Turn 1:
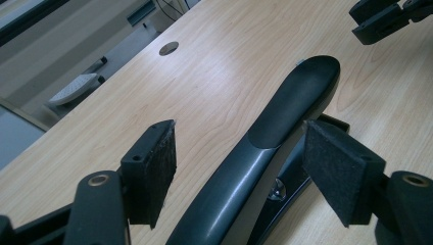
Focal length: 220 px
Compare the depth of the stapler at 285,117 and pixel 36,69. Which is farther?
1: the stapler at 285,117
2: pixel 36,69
2
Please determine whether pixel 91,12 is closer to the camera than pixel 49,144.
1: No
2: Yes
1
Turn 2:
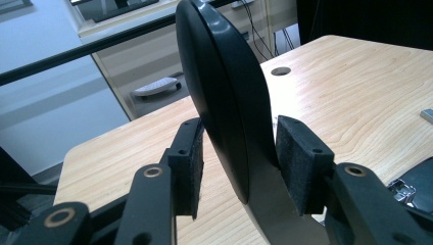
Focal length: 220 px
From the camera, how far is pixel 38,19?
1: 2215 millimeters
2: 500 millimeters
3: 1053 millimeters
3
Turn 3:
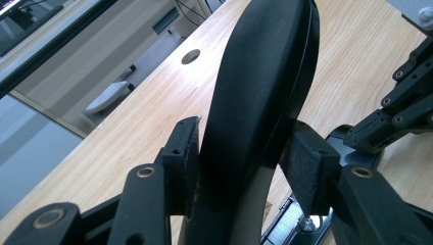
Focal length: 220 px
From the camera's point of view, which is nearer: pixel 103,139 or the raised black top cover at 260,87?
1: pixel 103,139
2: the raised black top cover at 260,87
2
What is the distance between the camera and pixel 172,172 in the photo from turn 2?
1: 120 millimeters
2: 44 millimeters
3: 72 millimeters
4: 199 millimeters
3
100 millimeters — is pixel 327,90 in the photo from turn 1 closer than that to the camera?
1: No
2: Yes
1
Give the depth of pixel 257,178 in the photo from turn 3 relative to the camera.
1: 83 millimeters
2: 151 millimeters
1
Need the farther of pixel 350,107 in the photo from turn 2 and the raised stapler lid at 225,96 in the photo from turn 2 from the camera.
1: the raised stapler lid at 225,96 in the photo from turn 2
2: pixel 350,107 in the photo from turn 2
2
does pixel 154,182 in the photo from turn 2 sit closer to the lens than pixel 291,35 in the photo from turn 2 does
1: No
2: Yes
2
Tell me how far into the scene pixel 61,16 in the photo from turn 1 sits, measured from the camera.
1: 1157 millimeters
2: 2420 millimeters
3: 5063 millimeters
1
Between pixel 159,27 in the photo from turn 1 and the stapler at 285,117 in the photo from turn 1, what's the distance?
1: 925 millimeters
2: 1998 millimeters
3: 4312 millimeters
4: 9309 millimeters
2
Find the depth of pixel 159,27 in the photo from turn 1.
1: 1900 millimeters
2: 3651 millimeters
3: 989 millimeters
1
